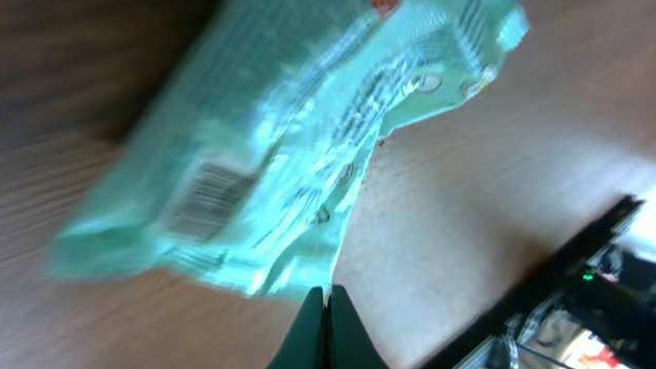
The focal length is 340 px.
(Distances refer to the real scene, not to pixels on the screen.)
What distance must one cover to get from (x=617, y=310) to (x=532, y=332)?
0.298 ft

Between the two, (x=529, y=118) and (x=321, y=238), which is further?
(x=529, y=118)

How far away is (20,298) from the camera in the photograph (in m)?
0.09

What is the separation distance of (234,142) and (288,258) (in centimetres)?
5.5

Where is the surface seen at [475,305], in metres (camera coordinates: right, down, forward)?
(0.144, 0.118, 0.327)

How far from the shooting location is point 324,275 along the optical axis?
0.12 m

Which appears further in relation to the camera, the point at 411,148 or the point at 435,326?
the point at 435,326

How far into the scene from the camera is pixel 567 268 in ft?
1.36

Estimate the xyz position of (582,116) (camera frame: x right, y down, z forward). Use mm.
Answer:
(192, -51, 252)

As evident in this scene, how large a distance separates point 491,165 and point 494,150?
0.01 m

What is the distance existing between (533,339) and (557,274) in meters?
0.08

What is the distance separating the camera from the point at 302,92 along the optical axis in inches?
2.90

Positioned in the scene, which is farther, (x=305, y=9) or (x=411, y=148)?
(x=411, y=148)

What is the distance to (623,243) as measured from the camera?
1.489 ft

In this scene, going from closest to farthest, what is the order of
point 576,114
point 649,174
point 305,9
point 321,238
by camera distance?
point 305,9 < point 321,238 < point 576,114 < point 649,174

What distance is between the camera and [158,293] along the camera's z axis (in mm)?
118

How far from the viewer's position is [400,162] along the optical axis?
0.518 ft

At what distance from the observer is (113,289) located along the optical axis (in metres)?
0.11

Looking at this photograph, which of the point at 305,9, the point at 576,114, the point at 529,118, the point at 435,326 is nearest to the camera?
the point at 305,9

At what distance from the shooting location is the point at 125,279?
0.355 ft

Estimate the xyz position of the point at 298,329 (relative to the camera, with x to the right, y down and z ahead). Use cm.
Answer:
(-0.6, 3.0, 7.0)

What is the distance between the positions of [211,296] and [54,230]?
2.33 inches

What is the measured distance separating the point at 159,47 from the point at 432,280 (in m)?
0.22
